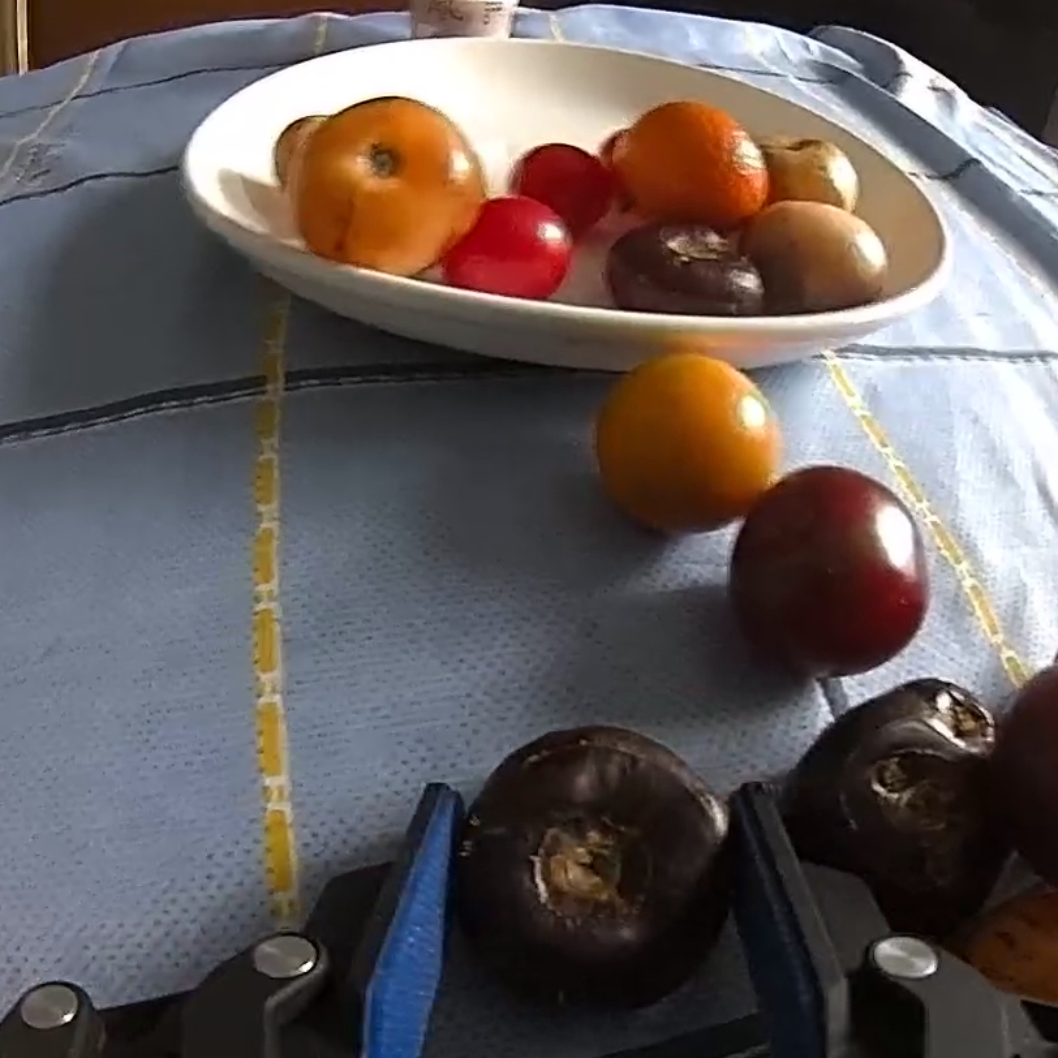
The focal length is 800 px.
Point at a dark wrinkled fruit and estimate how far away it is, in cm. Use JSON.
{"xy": [585, 877], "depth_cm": 10.7}
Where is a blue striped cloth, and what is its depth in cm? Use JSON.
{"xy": [78, 594], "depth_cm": 14.3}
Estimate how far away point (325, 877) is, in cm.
12.1
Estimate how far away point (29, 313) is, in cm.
19.7
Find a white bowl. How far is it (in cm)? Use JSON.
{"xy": [520, 95], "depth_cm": 30.6}
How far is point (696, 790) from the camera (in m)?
0.116
